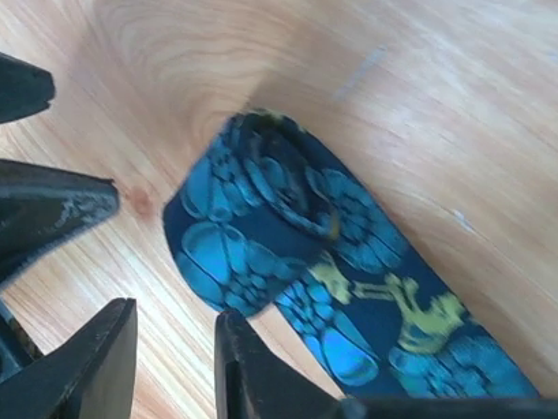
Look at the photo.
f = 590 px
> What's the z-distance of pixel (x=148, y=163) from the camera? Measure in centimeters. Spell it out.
twenty-four centimetres
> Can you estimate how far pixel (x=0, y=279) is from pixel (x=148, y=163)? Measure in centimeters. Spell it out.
nine centimetres
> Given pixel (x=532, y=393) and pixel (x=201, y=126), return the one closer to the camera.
pixel (x=532, y=393)
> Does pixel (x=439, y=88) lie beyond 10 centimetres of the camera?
yes
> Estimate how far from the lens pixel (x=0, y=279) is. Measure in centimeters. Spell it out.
sixteen centimetres
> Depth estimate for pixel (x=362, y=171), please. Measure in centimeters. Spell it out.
twenty centimetres
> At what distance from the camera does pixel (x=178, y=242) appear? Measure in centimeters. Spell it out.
nineteen centimetres
